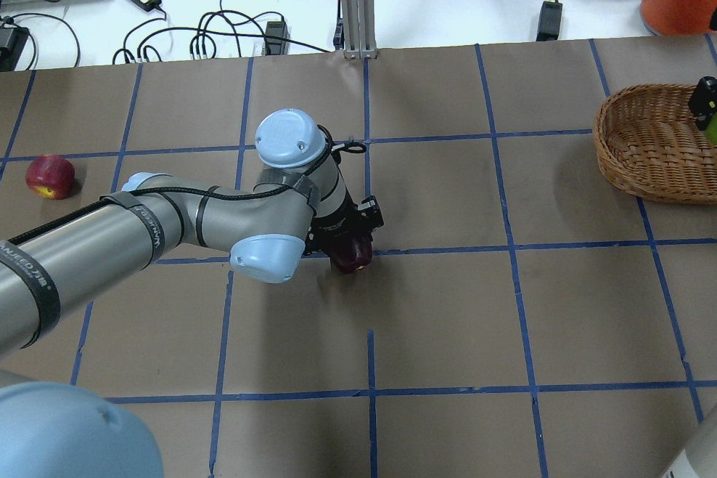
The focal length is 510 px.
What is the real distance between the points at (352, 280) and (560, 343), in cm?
34.9
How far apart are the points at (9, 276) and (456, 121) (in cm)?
81.5
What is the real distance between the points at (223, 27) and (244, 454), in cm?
99.1
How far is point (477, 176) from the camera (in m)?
0.939
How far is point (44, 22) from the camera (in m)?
1.296
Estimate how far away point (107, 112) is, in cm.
104.5
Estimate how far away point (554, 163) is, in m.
0.941
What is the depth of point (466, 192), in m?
0.923
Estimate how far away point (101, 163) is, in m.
0.994
